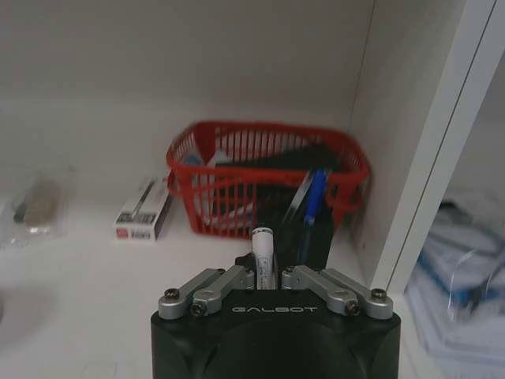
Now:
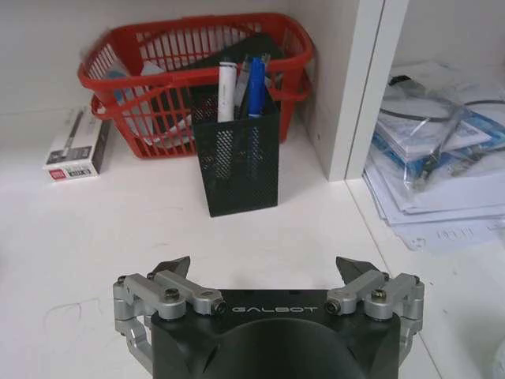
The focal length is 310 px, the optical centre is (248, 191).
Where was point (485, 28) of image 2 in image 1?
out of view
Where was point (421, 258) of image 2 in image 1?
out of view
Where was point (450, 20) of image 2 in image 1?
out of view
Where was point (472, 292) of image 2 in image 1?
out of view
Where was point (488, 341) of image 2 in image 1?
out of view
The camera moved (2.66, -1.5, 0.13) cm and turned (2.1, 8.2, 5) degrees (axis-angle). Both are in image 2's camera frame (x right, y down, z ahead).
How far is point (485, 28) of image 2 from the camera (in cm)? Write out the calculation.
Same point in image 1: out of view, so can't triangulate
Depth: about 48.5 cm
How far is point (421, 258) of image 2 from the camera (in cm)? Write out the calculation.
Same point in image 1: out of view, so can't triangulate
Depth: about 27.3 cm
